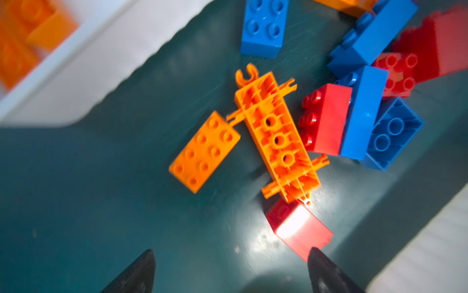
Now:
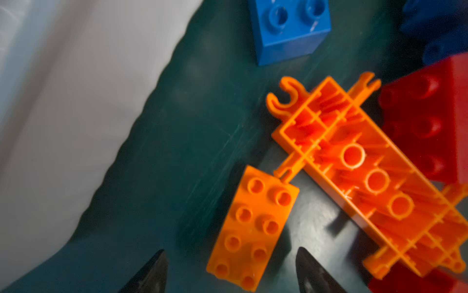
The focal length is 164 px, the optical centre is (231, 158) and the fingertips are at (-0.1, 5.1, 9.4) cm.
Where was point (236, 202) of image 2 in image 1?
[199, 131]
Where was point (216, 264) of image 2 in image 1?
[176, 165]
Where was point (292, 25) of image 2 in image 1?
[261, 35]
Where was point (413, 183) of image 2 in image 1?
[298, 149]
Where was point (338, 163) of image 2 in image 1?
[262, 124]
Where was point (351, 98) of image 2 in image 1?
[279, 88]
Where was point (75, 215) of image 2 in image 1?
[89, 101]
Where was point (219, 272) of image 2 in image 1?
[176, 171]
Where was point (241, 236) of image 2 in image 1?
[197, 152]
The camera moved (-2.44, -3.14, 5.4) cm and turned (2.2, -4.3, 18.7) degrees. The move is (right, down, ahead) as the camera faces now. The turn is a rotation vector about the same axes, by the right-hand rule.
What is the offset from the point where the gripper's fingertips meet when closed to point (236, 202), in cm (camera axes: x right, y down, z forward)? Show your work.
In image 1: (199, 131)
Lens distortion: small, but non-square pixels can throw off triangulation
Depth ~ 8.9 cm
Right of the camera ~ 0.3 cm
Down from the camera ~ 2.2 cm
Offset = (right, down, depth) - fingertips = (0.3, 2.2, 8.9) - (-0.1, 5.1, 9.4) = (0.4, -2.9, -0.5) cm
Between the fingers? no
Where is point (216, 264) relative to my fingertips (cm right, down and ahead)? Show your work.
In image 1: (176, 165)
Lens distortion: small, but non-square pixels can throw off triangulation
Depth ~ 8.9 cm
Right of the camera ~ -0.8 cm
Down from the camera ~ 5.3 cm
Offset = (right, down, depth) - fingertips = (-0.8, 5.3, 8.9) - (-0.1, 5.1, 9.4) = (-0.7, 0.2, -0.5) cm
Between the fingers? yes
